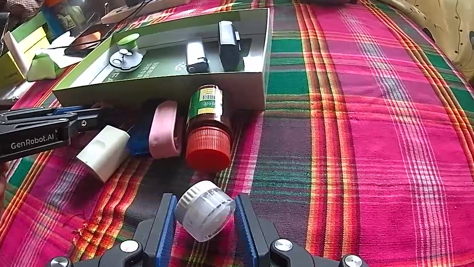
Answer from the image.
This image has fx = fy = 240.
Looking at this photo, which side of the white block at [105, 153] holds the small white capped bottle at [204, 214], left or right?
right

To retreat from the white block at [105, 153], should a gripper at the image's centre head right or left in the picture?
right

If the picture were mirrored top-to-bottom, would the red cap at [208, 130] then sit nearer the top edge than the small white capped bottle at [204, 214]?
no

